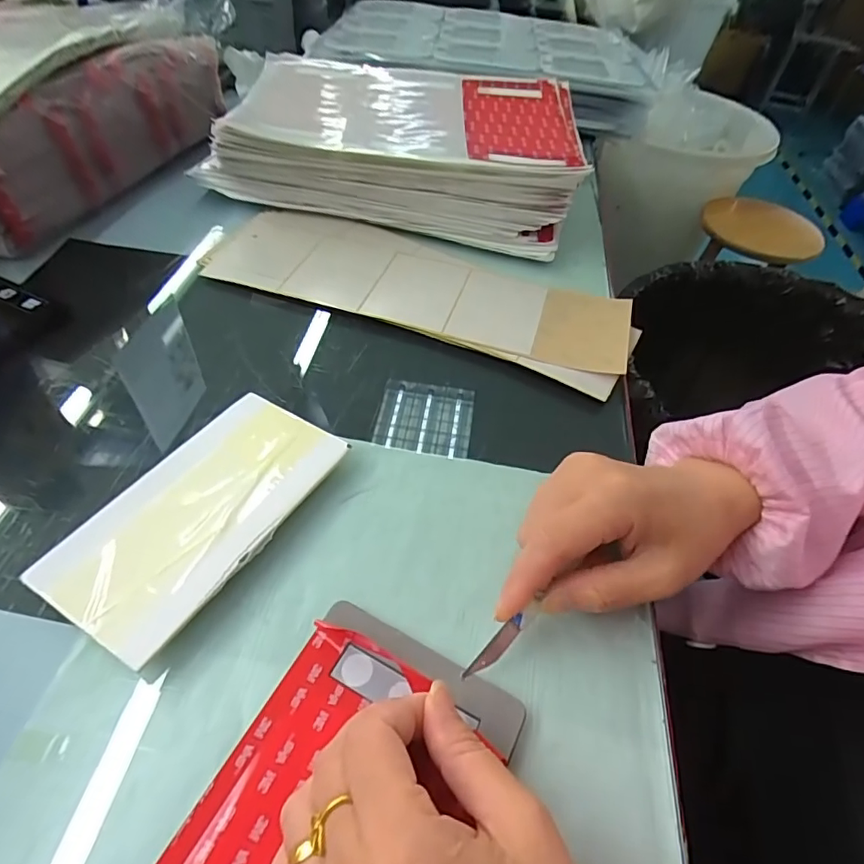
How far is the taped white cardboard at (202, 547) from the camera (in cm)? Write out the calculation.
Edges: (73, 625), (292, 413)
True size ≈ 16.4 cm
Size in pixels = √((292 - 73)² + (625 - 413)²) = 305 px
Focal length ≈ 520 px
Depth = focal length · true size / size in pixels = 520 · 16.4 / 305 = 28.0 cm
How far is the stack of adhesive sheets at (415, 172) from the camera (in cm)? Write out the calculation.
Edges: (229, 110), (582, 182)
True size ≈ 36.3 cm
Size in pixels = √((582 - 229)² + (182 - 110)²) = 360 px
Depth = focal length · true size / size in pixels = 520 · 36.3 / 360 = 52.4 cm
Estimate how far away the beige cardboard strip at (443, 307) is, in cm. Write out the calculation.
Edges: (231, 234), (627, 360)
True size ≈ 33.9 cm
Size in pixels = √((627 - 231)² + (360 - 234)²) = 416 px
Depth = focal length · true size / size in pixels = 520 · 33.9 / 416 = 42.4 cm
